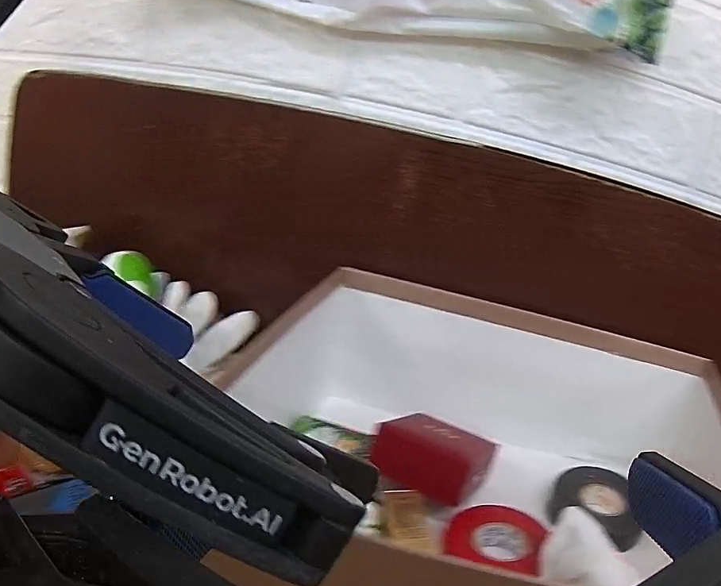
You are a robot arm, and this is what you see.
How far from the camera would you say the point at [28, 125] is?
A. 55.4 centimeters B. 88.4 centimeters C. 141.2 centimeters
A

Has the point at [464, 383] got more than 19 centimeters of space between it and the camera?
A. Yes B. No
A

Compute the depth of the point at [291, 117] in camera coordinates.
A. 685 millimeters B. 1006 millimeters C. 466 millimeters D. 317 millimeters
C

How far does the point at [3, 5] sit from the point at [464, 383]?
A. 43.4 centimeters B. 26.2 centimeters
A

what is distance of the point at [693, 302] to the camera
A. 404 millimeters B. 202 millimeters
A

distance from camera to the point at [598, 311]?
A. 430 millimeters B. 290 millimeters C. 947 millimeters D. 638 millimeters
A

